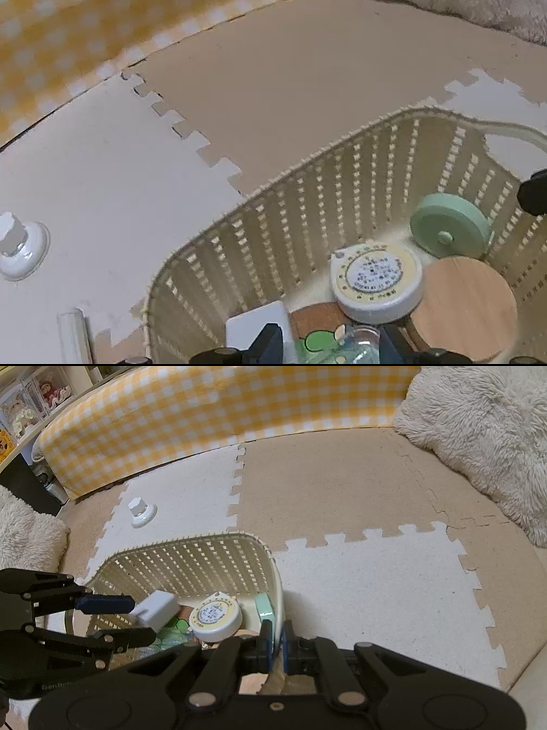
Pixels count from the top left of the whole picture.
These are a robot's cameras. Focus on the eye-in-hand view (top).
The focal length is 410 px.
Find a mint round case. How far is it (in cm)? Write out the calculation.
Location: (447, 216)
Edge pixels: (409, 224), (492, 227)
Apparent size = √((492 − 409)² + (227 − 224)²) = 83 px
Physical size ≈ 5.1 cm
Depth = focal length × physical size / apparent size = 410 × 5.1 / 83 = 25.2 cm
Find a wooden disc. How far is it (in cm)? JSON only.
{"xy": [467, 310], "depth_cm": 22.5}
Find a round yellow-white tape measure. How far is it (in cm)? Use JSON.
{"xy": [379, 280], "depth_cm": 22.2}
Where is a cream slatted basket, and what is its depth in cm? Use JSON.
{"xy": [543, 256], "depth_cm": 20.7}
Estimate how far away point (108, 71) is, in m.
0.39
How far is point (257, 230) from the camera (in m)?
0.19
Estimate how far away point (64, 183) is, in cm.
30.9
